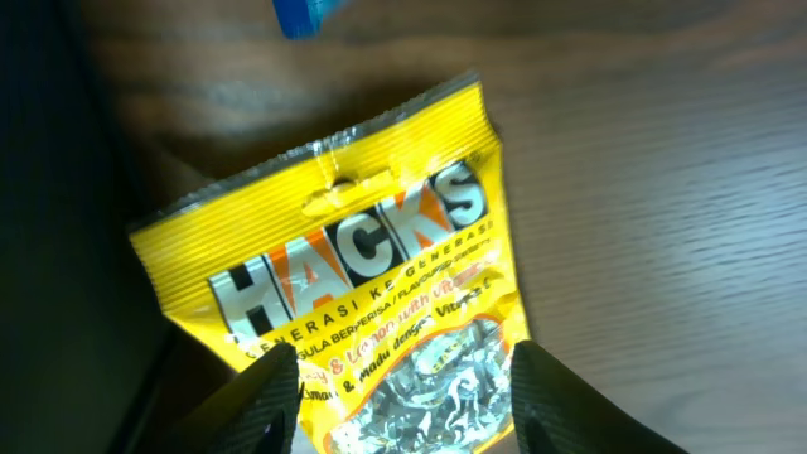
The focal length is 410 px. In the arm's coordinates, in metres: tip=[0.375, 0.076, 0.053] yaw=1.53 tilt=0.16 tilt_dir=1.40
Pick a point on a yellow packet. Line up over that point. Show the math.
Yellow packet: pixel (337, 254)
Going straight down, the gripper lands at: (381, 283)
Gap right in the picture ≈ -0.012 m
Gap up in the picture ≈ 0.012 m
Picture right, in the arm's axes = (cos(yaw), sin(yaw)) = (cos(1.53), sin(1.53)) = (0.041, 0.999)
Picture up, in the arm's axes = (-sin(yaw), cos(yaw)) = (-0.999, 0.041)
Move = gap right * picture right + gap up * picture up = -0.012 * (0.041, 0.999) + 0.012 * (-0.999, 0.041) = (-0.012, -0.011) m
New position = tip + move = (0.375, 0.076) + (-0.012, -0.011) = (0.363, 0.065) m
Distance to move = sqrt((-0.012)^2 + (-0.011)^2) = 0.016 m
Lined up before moving (within 0.02 m)? 0.016 < 0.02, so yes
